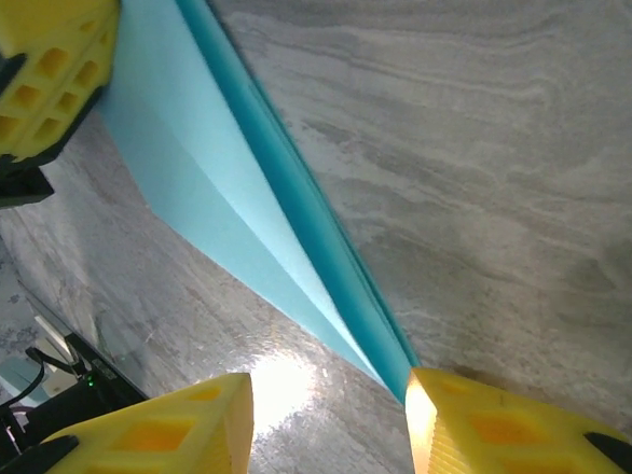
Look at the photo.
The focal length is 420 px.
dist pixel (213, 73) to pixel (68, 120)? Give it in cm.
7.2 centimeters

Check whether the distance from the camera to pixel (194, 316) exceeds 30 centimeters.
nope

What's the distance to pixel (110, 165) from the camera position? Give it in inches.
7.6 inches

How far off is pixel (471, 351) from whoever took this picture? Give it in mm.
91 millimeters

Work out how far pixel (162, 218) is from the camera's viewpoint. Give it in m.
0.174 meters

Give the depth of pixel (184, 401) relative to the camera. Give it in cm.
7.7 centimeters

